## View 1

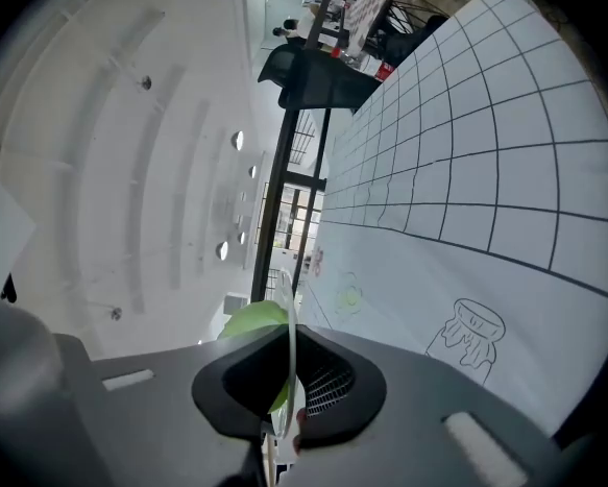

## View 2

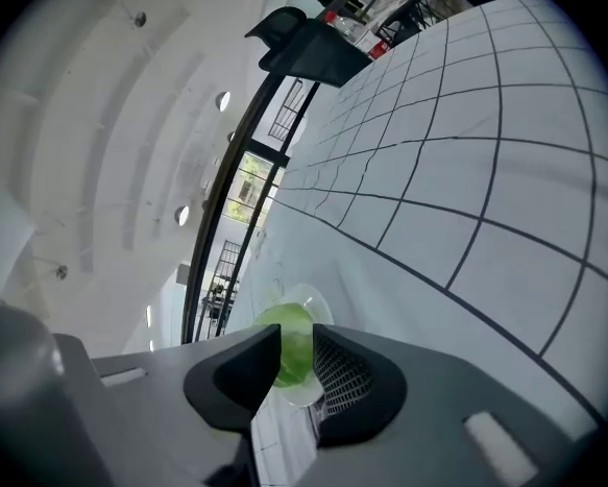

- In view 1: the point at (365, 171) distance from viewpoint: 0.401m
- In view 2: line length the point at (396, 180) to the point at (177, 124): 4.971m
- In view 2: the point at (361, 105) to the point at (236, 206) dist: 5.792m
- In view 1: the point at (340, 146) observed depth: 0.604m
